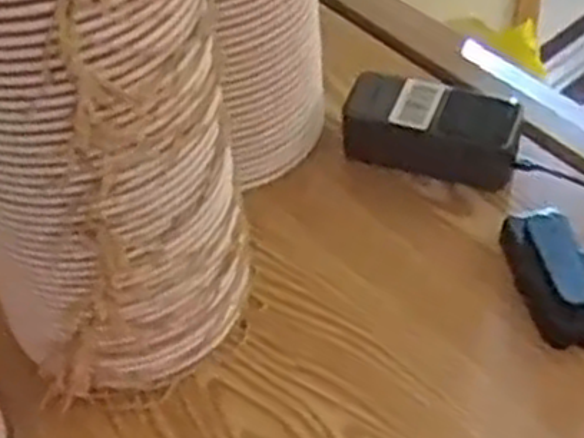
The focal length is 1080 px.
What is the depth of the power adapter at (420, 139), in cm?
82.3
